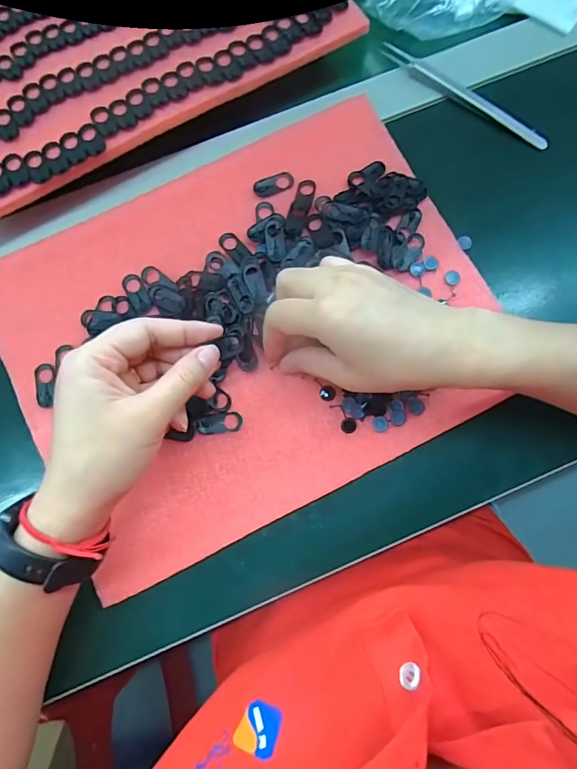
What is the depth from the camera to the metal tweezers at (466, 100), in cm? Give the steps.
Edges: (381, 46), (546, 147)
Physical size across the view: about 16.0 cm
Size in pixels = sqrt((546 - 381)^2 + (147 - 46)^2) = 193 px
Focal length: about 440 px
Distance from the camera = focal length * physical size / size in pixels = 440 * 16.0 / 193 = 36.5 cm
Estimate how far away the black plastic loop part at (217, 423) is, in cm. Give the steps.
Edges: (196, 427), (243, 420)
Physical size across the view: about 3.3 cm
Size in pixels = sqrt((243 - 196)^2 + (427 - 420)^2) = 48 px
Distance from the camera = focal length * physical size / size in pixels = 440 * 3.3 / 48 = 30.2 cm
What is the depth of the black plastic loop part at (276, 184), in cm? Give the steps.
Edges: (253, 192), (293, 177)
Physical size across the view: about 3.3 cm
Size in pixels = sqrt((293 - 253)^2 + (192 - 177)^2) = 43 px
Distance from the camera = focal length * physical size / size in pixels = 440 * 3.3 / 43 = 33.8 cm
